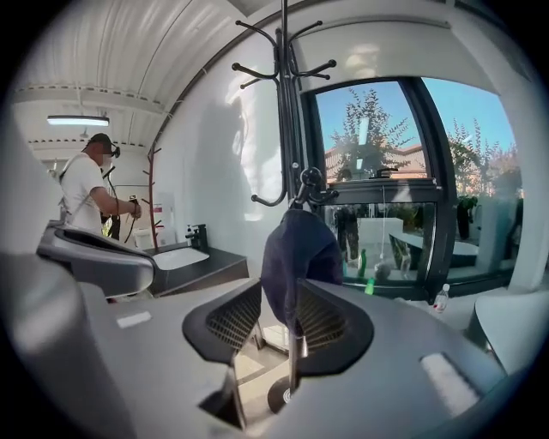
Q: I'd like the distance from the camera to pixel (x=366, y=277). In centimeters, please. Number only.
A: 70.4
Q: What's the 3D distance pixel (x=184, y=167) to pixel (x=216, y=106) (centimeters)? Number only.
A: 65.8
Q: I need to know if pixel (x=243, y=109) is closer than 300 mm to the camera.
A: no
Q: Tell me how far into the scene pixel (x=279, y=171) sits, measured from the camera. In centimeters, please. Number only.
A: 54.9
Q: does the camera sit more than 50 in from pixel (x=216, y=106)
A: no
